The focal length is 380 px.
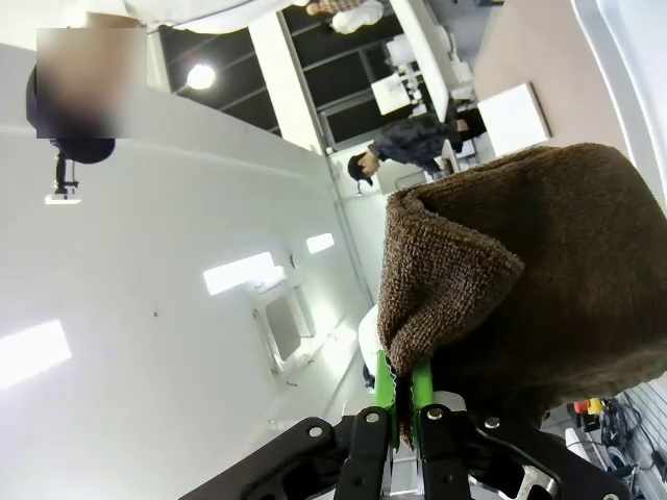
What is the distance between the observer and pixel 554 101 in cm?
47.9

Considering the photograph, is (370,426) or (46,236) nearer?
(370,426)

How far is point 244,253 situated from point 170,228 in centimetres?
85.5

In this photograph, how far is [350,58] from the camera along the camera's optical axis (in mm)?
5281

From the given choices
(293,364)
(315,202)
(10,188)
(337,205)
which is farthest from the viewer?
(337,205)

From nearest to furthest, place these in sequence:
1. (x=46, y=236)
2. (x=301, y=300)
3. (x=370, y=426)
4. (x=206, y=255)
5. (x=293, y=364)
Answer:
(x=370, y=426) → (x=46, y=236) → (x=206, y=255) → (x=293, y=364) → (x=301, y=300)

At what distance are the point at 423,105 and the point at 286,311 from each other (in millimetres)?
3225

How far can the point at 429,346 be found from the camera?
11.5 centimetres

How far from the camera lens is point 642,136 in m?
0.267

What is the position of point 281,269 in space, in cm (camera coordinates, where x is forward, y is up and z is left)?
(363.8, -7.5, 44.5)

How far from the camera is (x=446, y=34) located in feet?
12.248

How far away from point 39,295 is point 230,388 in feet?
4.697

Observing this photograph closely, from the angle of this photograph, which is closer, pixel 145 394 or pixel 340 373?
pixel 145 394

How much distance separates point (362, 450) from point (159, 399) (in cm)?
205.7

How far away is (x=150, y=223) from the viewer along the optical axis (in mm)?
2137

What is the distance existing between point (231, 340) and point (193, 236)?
30.21 inches

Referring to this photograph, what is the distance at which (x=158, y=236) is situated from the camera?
2172 mm

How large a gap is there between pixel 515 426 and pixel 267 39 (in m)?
6.085

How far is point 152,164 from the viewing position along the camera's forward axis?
2.279m

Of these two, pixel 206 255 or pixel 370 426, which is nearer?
pixel 370 426

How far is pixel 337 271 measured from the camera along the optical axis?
5.115 meters

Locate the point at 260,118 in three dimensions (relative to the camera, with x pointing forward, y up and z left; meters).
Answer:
(5.271, 2.107, 1.002)

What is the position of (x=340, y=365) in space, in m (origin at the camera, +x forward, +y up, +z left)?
(4.248, -1.188, -0.139)
